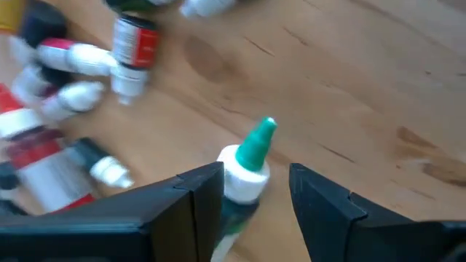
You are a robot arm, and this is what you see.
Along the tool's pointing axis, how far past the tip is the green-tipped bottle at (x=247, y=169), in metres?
0.008 m
